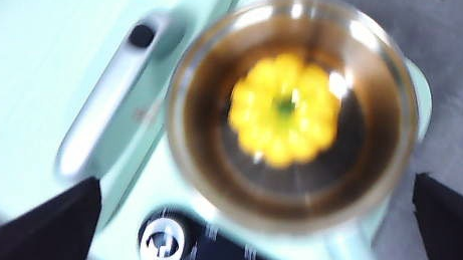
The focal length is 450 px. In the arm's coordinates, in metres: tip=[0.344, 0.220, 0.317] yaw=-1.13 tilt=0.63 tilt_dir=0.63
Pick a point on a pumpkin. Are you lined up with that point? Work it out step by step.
Pumpkin: pixel (284, 108)
Spot straight below the gripper: (293, 194)
Offset right in the image ≈ -0.006 m
Offset up in the image ≈ 0.056 m
Image right, in the arm's axes = (cos(yaw), sin(yaw)) = (cos(-1.13), sin(-1.13)) = (0.427, -0.904)
Image up, in the arm's axes = (-sin(yaw), cos(yaw)) = (0.904, 0.427)
Move = offset right × image right + offset up × image up = -0.006 × (0.427, -0.904) + 0.056 × (0.904, 0.427) = (0.048, 0.029) m
Target = tip + move = (0.344, 0.220) + (0.048, 0.029) = (0.392, 0.249) m
Length of the move = √(0.048² + 0.029²) = 0.056 m
Lined up (within 0.02 m)? 0.056 ≥ 0.02, so no
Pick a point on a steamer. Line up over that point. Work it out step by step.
Steamer: pixel (391, 59)
Spot straight below the gripper: (293, 194)
Offset right in the image ≈ 0.060 m
Offset up in the image ≈ 0.077 m
Image right, in the arm's axes = (cos(yaw), sin(yaw)) = (cos(-1.13), sin(-1.13)) = (0.427, -0.904)
Image up, in the arm's axes = (-sin(yaw), cos(yaw)) = (0.904, 0.427)
Move = offset right × image right + offset up × image up = 0.060 × (0.427, -0.904) + 0.077 × (0.904, 0.427) = (0.095, -0.021) m
Target = tip + move = (0.344, 0.220) + (0.095, -0.021) = (0.439, 0.199) m
Length of the move = √(0.095² + (-0.021)²) = 0.097 m
Lined up to begin with (within 0.02 m)? 0.097 ≥ 0.02, so no
